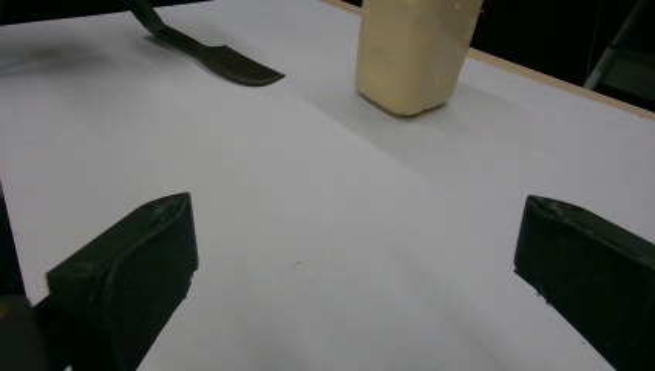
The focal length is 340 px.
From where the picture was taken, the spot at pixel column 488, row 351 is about 16 centimetres away.
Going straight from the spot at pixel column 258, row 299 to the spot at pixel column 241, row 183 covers 9 centimetres.
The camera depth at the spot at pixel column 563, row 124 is 32 centimetres.
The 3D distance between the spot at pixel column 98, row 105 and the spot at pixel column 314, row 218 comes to 24 centimetres.
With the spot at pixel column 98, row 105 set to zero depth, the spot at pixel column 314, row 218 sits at -9 centimetres.
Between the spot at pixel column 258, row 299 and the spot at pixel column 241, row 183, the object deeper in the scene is the spot at pixel column 241, row 183.
